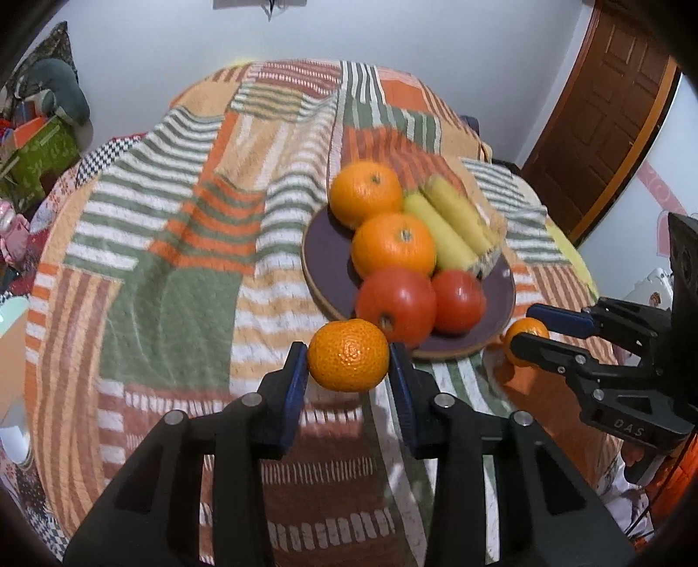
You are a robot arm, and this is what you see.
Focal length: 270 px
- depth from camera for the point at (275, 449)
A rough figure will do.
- approximately 65 millimetres
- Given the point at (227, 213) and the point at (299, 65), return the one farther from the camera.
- the point at (299, 65)
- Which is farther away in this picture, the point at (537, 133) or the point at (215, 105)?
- the point at (537, 133)
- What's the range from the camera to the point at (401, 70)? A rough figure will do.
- approximately 1086 millimetres
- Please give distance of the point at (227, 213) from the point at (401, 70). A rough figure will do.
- approximately 1413 millimetres
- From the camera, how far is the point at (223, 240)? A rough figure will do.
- approximately 221 millimetres
